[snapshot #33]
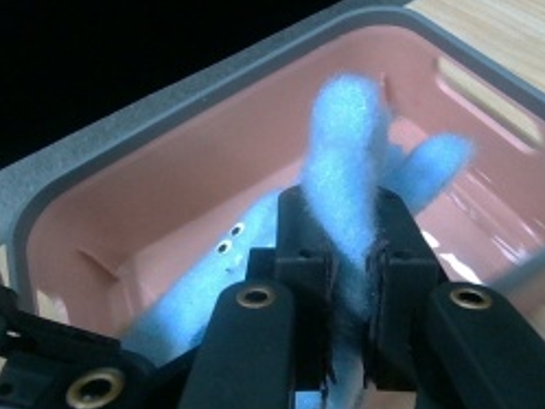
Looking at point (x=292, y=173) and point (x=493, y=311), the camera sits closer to point (x=493, y=311).
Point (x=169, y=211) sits 0.329 m from the camera.
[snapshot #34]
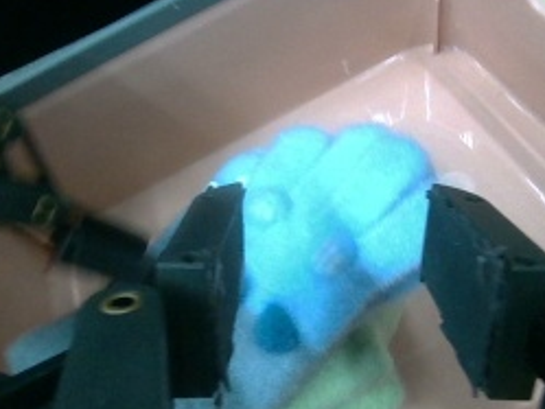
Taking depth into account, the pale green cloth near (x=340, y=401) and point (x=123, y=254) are 0.076 m apart.
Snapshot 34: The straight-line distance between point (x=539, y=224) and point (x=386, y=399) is 0.102 m.
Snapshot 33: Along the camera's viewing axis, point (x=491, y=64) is 0.235 m out.
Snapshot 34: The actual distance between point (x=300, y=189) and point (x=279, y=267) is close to 0.033 m.
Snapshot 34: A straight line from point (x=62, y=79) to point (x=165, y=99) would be 0.044 m long.
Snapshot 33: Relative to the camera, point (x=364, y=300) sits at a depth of 0.083 m.
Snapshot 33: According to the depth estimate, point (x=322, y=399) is 0.085 m from the camera.
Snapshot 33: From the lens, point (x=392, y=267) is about 0.075 m away.
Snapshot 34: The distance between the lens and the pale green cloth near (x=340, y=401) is 0.138 m.
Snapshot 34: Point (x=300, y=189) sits 0.153 m from the camera.
